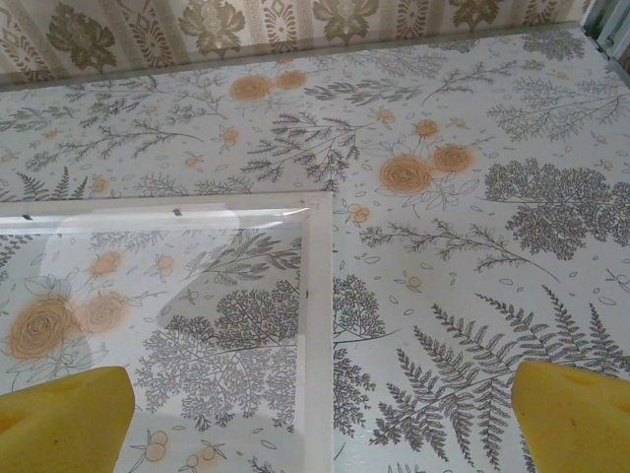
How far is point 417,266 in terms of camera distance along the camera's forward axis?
0.854ft

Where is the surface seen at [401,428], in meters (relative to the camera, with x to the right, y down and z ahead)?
(0.045, 0.105, 0.209)

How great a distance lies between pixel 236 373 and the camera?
23.1 cm

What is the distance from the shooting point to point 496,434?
0.668 ft

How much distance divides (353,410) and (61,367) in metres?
0.185

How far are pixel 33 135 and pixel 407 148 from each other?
1.143ft

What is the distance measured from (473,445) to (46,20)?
523mm

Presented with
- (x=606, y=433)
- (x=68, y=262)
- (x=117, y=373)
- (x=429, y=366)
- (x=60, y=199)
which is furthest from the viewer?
(x=60, y=199)

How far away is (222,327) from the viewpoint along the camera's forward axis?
0.247m

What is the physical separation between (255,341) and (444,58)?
323 mm

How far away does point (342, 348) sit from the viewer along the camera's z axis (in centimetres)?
23.5

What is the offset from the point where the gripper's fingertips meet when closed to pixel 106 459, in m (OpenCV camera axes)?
(-0.048, 0.014, -0.010)

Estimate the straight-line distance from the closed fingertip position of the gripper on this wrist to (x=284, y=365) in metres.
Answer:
0.146

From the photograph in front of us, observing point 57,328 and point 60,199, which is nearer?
point 57,328

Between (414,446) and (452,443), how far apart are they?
2.0 cm

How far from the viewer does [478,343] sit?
23.0 cm

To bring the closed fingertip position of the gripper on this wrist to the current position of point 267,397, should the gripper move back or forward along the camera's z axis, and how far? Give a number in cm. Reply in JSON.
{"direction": "forward", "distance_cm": 12.9}

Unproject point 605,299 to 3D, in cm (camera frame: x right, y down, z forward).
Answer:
(18.1, 3.9, 23.8)

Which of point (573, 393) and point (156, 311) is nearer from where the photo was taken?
point (573, 393)

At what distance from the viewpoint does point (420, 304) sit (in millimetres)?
246

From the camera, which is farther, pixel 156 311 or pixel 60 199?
pixel 60 199

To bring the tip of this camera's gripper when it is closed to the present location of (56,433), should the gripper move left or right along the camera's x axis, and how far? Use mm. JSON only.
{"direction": "left", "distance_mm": 48}

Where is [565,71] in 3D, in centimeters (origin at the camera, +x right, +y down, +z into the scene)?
(23.2, -15.4, 35.7)

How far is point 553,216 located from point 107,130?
38.6 cm

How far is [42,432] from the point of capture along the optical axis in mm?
65

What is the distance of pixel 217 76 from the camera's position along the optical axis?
0.390 m

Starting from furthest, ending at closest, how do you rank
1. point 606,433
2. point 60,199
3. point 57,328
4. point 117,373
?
point 60,199 → point 57,328 → point 117,373 → point 606,433
